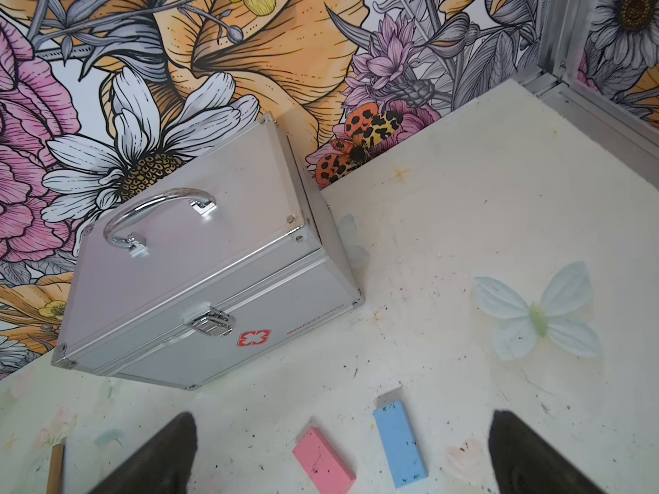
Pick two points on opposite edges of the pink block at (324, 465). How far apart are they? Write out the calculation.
Actual size ~ 3.2 cm
Edges: (310, 477), (337, 456)
Size in pixels = sqrt((337 - 310)**2 + (477 - 456)**2) = 34 px
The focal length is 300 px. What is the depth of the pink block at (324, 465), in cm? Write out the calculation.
Distance from the camera = focal length * actual size / size in pixels = 300 * 3.2 / 34 = 28.2 cm
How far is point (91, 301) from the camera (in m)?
0.280
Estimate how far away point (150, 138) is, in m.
0.351
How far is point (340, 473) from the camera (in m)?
0.278
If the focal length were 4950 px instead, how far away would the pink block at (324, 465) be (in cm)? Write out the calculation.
Distance from the camera = focal length * actual size / size in pixels = 4950 * 3.2 / 34 = 465.9 cm
